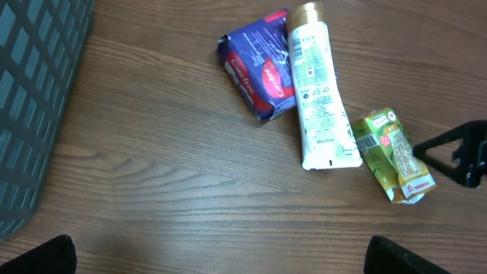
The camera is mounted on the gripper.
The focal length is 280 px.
Operator: How far in front of the end effector tip, along its axis, is the barcode at (x=366, y=141)?
Robot: 28.7 centimetres
Operator: Tell me the distance between the camera and the packet at (x=404, y=178).
Robot: 36.5 centimetres
Operator: Sideways move to line up with the barcode at (x=366, y=141), please.
Robot: Right by 21.3 centimetres
Operator: Do you need to move left to be aligned with the packet at (x=404, y=178)? (yes/no)
Robot: No
